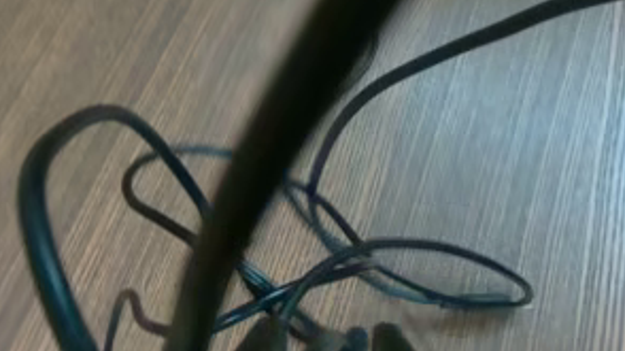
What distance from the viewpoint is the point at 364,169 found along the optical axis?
1.306 ft

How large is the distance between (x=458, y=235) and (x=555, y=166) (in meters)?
0.076

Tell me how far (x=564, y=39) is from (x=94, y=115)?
0.979ft

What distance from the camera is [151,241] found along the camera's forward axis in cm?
37.5

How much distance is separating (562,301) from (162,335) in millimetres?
210

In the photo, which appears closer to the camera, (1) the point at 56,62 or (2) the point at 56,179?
(2) the point at 56,179

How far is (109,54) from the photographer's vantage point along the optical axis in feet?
1.374

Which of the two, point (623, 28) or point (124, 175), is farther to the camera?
point (623, 28)

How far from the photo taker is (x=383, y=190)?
393 millimetres

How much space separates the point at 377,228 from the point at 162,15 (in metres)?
0.190

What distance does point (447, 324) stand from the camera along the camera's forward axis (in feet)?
1.201

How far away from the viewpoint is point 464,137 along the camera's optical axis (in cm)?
40.9

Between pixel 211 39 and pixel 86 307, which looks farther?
pixel 211 39

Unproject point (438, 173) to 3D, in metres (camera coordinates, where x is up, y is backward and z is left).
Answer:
(0.002, -0.399, -0.073)

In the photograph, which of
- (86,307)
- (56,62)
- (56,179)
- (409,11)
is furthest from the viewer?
(409,11)

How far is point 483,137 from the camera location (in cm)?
41.0

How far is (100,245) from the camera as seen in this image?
14.70 inches

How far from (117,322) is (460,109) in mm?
227

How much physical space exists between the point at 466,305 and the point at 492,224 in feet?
0.160

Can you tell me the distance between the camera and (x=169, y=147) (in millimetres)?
396

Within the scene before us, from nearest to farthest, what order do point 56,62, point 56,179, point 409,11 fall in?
point 56,179
point 56,62
point 409,11

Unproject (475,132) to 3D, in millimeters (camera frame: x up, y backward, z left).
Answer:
(26, -410, -97)

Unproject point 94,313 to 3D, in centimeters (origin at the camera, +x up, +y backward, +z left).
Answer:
(-6.9, -36.0, 11.0)
